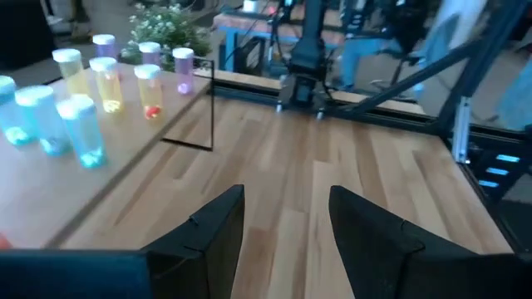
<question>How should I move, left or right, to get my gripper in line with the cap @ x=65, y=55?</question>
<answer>Easy: left.</answer>
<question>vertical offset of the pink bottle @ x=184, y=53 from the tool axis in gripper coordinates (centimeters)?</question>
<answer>It's 6 centimeters up in the gripper's frame.</answer>
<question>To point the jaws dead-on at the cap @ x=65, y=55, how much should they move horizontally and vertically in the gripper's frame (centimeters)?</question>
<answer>It's 24 centimeters left and 6 centimeters up.</answer>
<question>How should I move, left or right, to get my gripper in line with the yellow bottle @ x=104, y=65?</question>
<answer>Easy: left.</answer>
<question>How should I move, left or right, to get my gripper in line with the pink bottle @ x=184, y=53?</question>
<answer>Easy: left.</answer>
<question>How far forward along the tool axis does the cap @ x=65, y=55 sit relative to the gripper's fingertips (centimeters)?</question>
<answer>It's 23 centimeters.</answer>
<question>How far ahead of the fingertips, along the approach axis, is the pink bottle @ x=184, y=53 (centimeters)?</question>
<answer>Still 28 centimeters.</answer>
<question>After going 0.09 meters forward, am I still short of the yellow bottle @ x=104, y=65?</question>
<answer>yes</answer>
